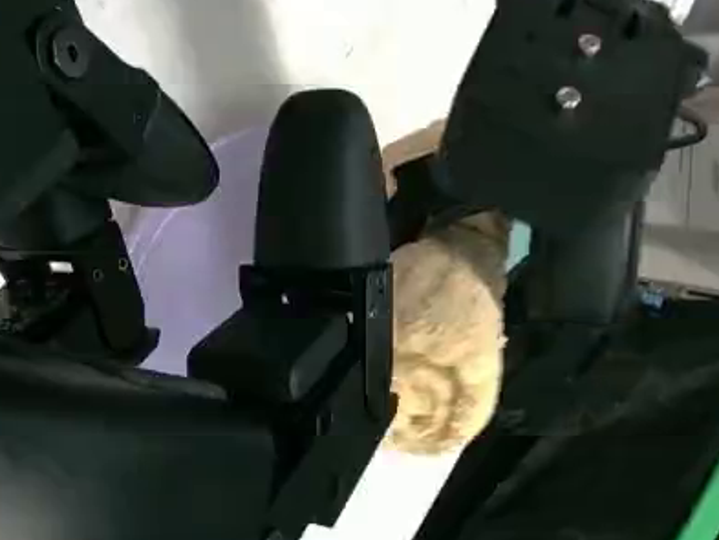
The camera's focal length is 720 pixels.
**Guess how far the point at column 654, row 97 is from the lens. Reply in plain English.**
In this image, the depth of the point at column 654, row 97 is roughly 8.1 in.

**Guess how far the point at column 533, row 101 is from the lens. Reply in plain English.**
In this image, the depth of the point at column 533, row 101 is roughly 8.1 in.

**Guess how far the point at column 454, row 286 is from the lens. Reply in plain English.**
In this image, the depth of the point at column 454, row 286 is roughly 8.8 in.

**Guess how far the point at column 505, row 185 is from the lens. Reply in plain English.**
In this image, the depth of the point at column 505, row 185 is roughly 8.4 in.

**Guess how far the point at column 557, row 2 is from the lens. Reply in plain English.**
In this image, the depth of the point at column 557, row 2 is roughly 8.3 in.

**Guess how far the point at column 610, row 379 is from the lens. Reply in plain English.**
In this image, the depth of the point at column 610, row 379 is roughly 44.2 in.

